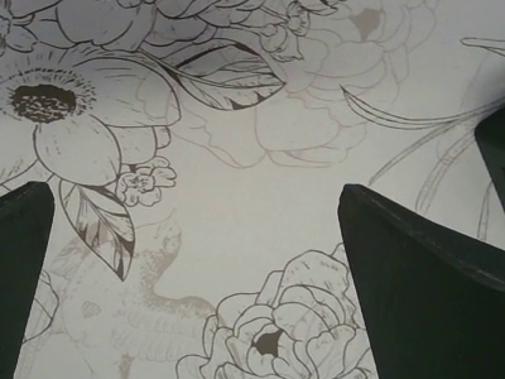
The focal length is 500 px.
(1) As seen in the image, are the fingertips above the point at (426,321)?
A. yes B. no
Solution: A
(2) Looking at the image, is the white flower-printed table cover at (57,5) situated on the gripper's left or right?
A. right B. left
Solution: B
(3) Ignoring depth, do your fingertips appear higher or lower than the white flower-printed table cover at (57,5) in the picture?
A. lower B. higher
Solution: A
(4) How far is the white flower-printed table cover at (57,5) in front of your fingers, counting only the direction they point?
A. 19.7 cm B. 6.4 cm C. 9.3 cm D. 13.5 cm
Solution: B
